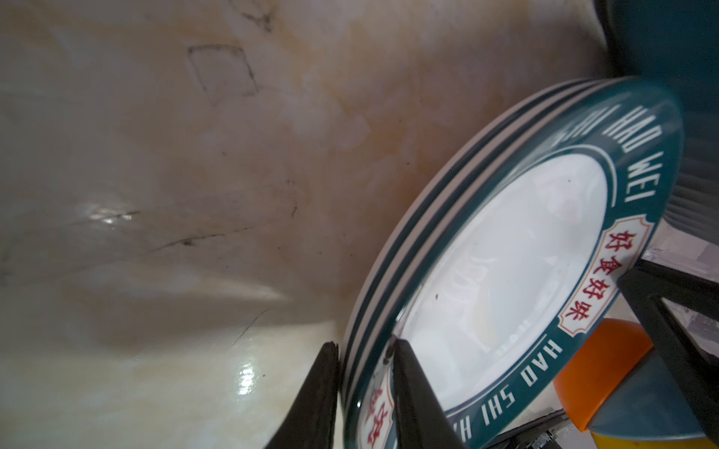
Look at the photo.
Could you estimate how far the spot at pixel column 84, row 250 is from the camera? I need it in cm. A rough figure will do. Don't use digits. Six centimetres
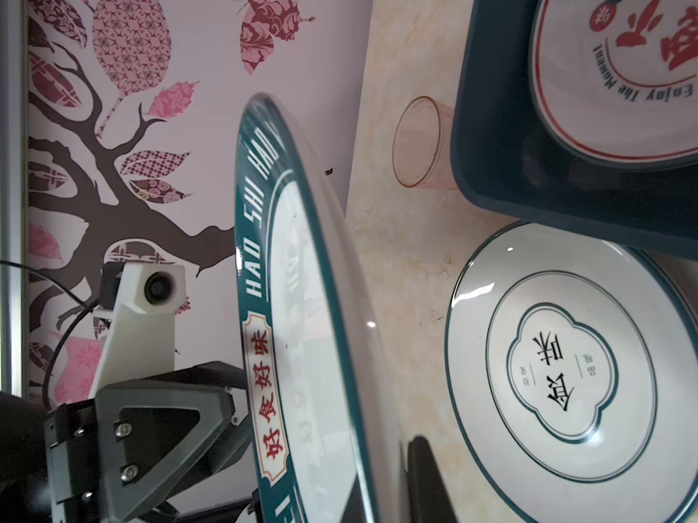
Could you estimate how far the spot at pixel column 163, row 234 is from the camera? I need it in cm. A rough figure will do. Don't use digits. Sixty-one centimetres
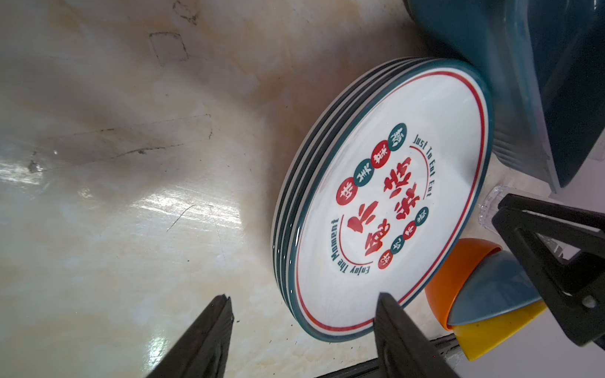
Could you estimate how far the spot at pixel column 23, row 219 is from the camera? I need it in cm. A rough figure will do. Don't use digits. Ten centimetres
